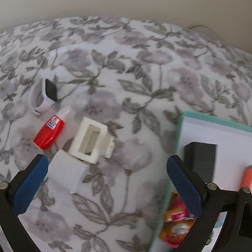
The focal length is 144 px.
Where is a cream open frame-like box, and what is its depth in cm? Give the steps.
Location: (91, 140)
Edges: (85, 161), (103, 123)
Apparent size = sqrt((103 - 85)^2 + (161 - 123)^2) = 42 px
Actual size ≈ 5.2 cm
Depth = focal length * actual size / apparent size = 144 * 5.2 / 42 = 17.8 cm
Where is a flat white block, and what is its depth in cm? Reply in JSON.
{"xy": [67, 172], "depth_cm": 15.7}
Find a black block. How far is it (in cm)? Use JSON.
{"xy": [200, 160], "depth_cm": 14.1}
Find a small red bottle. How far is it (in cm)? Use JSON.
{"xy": [49, 133], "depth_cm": 18.9}
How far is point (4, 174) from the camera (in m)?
0.181
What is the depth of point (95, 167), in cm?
18.1
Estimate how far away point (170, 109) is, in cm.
20.1
